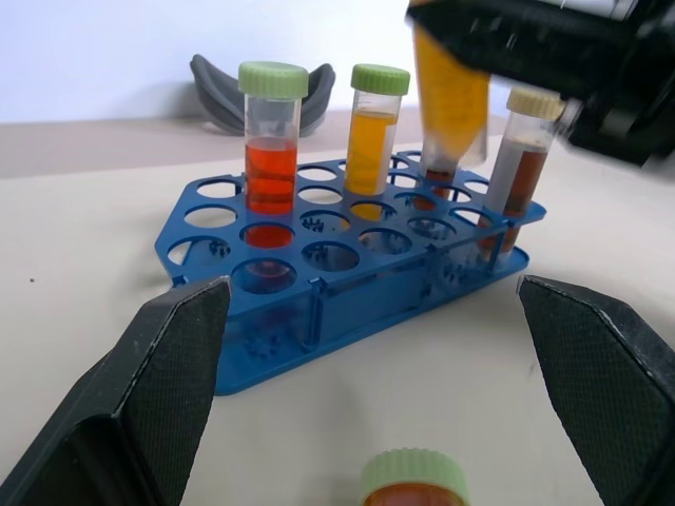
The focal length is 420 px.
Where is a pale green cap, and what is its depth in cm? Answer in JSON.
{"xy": [266, 79], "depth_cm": 19.2}
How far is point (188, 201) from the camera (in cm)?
23.6
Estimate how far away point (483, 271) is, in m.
0.274
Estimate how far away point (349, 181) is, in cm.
26.8
